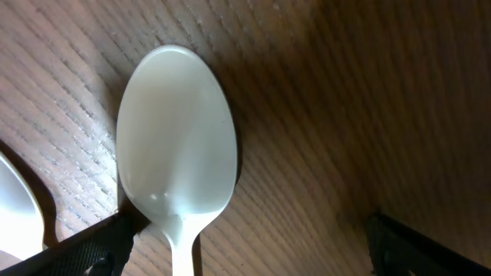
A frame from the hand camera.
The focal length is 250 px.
Query: What's the range from the camera to the white utensil at column 176, row 145?
Result: 7.9cm
Query: Gripper frame: the white utensil at column 176, row 145's up/down offset from the tool axis?
Result: 3.5cm up
Query: Which way to the white utensil at column 176, row 145 from the tool tip, left or right?
Result: Left
